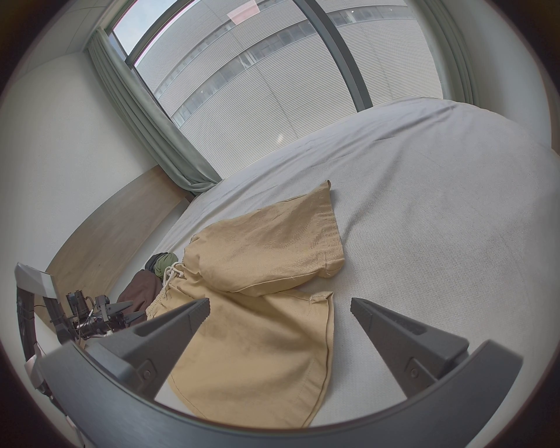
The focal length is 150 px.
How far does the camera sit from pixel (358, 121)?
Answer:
Somewhere near 60.1 centimeters.
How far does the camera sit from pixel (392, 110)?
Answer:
Somewhere near 50.3 centimeters.
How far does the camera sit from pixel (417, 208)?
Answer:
Somewhere near 16.0 centimeters.
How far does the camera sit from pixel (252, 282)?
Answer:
Somewhere near 17.0 centimeters.
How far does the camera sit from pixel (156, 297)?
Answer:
Somewhere near 33.6 centimeters.
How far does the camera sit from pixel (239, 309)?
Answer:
Somewhere near 18.4 centimeters.
